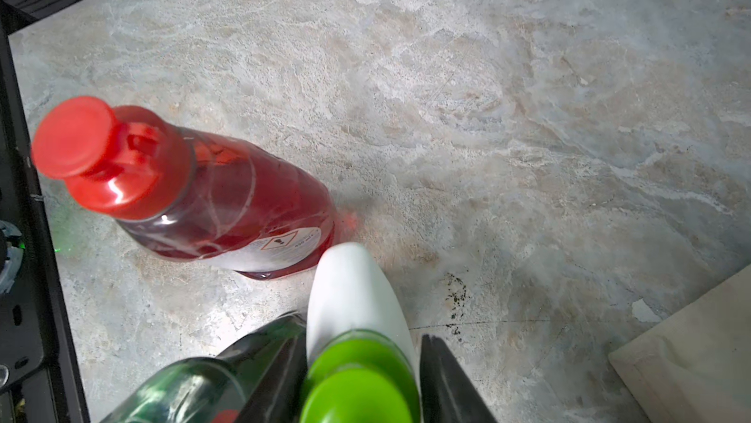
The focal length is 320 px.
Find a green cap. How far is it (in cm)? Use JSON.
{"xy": [360, 411], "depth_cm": 6.6}
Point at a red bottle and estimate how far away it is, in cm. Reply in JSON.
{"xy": [211, 201], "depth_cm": 10.8}
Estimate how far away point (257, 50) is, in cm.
35.1
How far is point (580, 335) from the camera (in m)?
0.24
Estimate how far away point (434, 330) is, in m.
0.25
